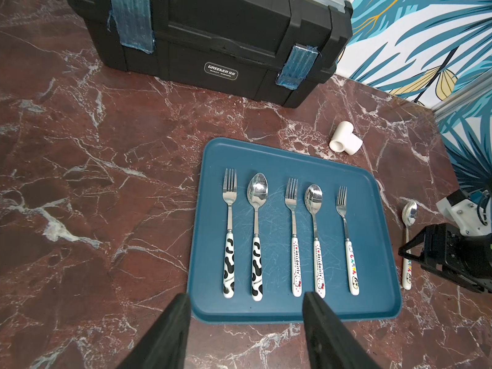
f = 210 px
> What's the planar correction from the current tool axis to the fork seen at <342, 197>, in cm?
right: 19.3 cm / down: 12.3 cm
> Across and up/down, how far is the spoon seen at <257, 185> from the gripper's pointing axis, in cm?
right: 1.9 cm / down: 6.9 cm
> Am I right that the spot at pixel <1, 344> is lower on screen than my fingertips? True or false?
true
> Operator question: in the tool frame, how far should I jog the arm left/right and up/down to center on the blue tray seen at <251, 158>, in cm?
right: 1.0 cm / down: 4.6 cm
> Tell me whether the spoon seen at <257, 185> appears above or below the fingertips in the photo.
above
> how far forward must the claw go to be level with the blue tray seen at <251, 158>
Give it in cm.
around 30.2 cm
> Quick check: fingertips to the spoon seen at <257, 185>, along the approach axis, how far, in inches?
around 9.6 in
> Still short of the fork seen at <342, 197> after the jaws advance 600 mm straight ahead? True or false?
false
